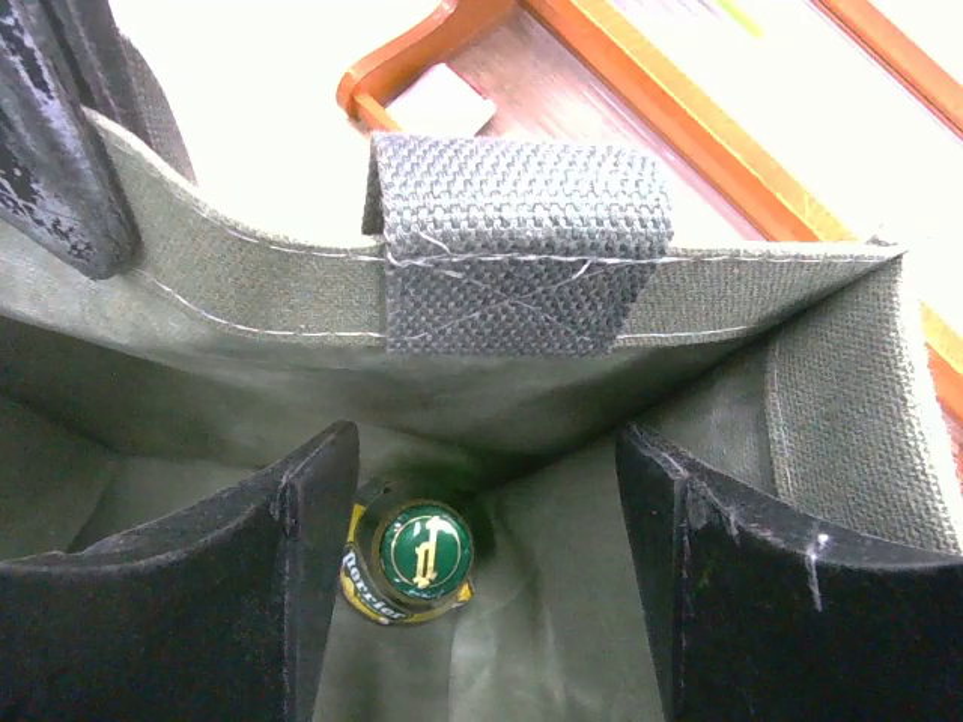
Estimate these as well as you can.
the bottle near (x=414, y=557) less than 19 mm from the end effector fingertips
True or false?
False

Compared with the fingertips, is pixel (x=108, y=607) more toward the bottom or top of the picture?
Bottom

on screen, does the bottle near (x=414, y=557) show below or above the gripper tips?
Below

